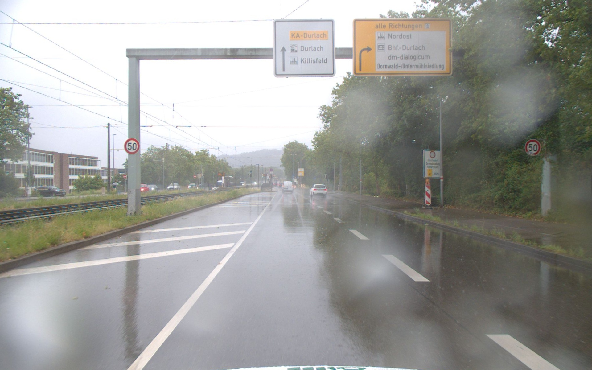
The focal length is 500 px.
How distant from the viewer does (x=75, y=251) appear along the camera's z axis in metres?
10.8

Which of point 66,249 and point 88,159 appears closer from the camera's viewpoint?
point 66,249

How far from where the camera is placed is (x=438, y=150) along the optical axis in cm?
2952

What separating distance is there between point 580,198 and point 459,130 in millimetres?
12769

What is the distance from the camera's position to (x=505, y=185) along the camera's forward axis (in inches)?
868

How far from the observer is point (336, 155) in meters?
18.7

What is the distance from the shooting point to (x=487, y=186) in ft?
83.2

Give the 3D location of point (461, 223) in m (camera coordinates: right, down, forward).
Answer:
(5.71, 1.41, 17.70)

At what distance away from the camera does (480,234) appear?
15.3 metres

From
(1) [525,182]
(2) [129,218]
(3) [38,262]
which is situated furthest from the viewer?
(1) [525,182]

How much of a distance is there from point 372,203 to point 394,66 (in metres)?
4.87

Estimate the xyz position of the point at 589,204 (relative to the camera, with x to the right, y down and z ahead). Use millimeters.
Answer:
(9655, 720, 16648)

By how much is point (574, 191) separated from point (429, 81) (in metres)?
6.39

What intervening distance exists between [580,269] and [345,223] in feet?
31.1

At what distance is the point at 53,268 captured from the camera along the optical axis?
8680 millimetres

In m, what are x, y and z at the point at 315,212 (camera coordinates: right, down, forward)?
(0.57, 1.10, 18.66)

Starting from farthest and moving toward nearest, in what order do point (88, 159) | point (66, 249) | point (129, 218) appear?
1. point (88, 159)
2. point (129, 218)
3. point (66, 249)

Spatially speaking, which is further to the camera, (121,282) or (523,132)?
(523,132)

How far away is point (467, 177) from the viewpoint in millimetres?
28661

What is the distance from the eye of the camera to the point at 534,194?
20149mm

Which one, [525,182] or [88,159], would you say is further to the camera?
[525,182]

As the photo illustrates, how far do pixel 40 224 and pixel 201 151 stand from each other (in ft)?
23.8

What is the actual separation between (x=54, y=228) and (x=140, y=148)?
20.0ft
